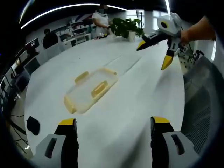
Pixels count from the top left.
### What depth would a depth sensor at the camera report for the white table located at (133, 101)?
19.1 centimetres

### At what distance from the camera does point (86, 43) appear?
78.2 centimetres

### 34 centimetres — is point (110, 122) closer than that to the camera?
Yes

